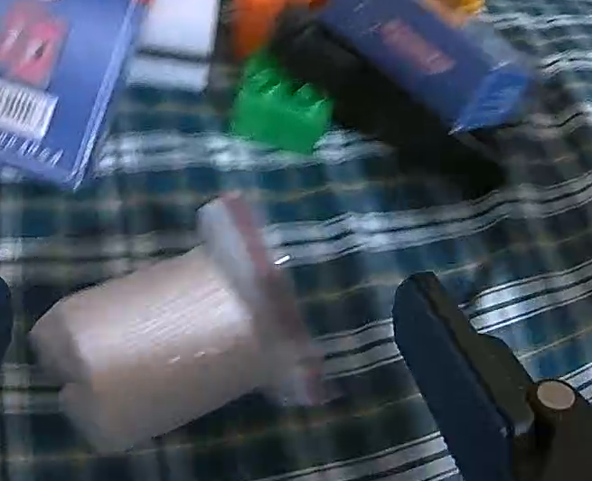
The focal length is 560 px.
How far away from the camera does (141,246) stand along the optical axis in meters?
0.160

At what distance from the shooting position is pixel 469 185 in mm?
207

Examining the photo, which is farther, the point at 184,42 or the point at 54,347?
the point at 184,42

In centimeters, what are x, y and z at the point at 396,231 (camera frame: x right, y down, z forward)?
(3.4, -0.2, 18.9)

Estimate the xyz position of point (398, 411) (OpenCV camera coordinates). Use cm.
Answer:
(3.0, 5.0, 15.4)

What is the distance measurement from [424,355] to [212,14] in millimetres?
135

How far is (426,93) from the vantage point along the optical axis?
15.8 cm

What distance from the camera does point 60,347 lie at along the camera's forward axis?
11.2 cm

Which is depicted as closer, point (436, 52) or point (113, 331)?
point (113, 331)

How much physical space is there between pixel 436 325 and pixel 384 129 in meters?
0.108

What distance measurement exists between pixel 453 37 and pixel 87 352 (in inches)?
5.02

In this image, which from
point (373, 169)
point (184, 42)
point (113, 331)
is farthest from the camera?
point (373, 169)

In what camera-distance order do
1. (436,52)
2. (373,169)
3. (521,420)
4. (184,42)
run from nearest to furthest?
(521,420), (436,52), (184,42), (373,169)

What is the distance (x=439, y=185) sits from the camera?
20.5 centimetres

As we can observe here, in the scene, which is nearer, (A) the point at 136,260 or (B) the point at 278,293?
(B) the point at 278,293

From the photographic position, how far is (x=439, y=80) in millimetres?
154

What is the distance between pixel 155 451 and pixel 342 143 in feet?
0.412

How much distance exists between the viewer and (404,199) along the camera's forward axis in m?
0.197

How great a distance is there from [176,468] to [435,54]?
13.3 centimetres

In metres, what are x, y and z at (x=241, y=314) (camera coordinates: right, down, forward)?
(-0.011, 0.016, 0.120)

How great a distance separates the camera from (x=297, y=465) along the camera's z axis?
0.139m

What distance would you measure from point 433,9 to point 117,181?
11.2 centimetres

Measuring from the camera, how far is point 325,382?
0.508 feet
